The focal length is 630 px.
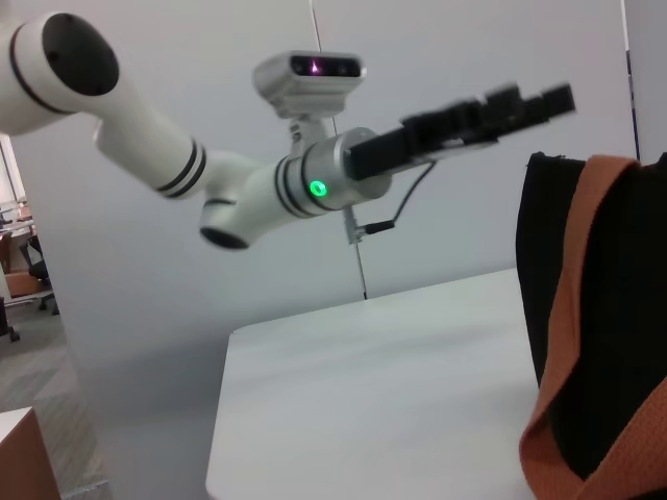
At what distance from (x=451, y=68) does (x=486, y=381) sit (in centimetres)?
44.0

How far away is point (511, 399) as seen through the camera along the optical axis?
0.515m

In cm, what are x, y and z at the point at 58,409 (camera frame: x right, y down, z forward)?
(-100.1, 56.3, 226.4)

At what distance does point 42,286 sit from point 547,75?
3225mm

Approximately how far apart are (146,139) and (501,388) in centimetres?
35.5

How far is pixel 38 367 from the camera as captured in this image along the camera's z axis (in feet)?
9.099

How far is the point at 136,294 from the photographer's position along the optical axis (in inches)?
32.32

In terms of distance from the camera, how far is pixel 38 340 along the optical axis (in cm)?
318.9

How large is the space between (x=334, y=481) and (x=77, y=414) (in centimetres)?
200.8

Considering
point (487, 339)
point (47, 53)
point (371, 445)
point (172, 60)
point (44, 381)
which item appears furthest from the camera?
point (44, 381)

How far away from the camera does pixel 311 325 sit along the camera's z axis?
2.642ft

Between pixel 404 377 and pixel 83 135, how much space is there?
490 millimetres

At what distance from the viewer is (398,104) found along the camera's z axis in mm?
819

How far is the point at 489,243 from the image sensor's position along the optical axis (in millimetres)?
878

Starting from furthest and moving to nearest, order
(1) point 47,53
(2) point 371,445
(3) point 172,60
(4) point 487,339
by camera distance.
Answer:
(3) point 172,60
(4) point 487,339
(2) point 371,445
(1) point 47,53

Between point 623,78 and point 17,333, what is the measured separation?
3293 mm

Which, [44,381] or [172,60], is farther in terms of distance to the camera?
[44,381]

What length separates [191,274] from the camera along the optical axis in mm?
826

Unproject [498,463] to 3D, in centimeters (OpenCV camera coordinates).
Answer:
(10.7, 14.3, 42.9)

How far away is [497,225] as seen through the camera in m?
0.874

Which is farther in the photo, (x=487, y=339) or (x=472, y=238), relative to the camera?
(x=472, y=238)

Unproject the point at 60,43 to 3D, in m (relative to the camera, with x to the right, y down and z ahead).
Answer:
(-0.188, -0.140, 0.428)

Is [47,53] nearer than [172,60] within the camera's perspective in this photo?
Yes
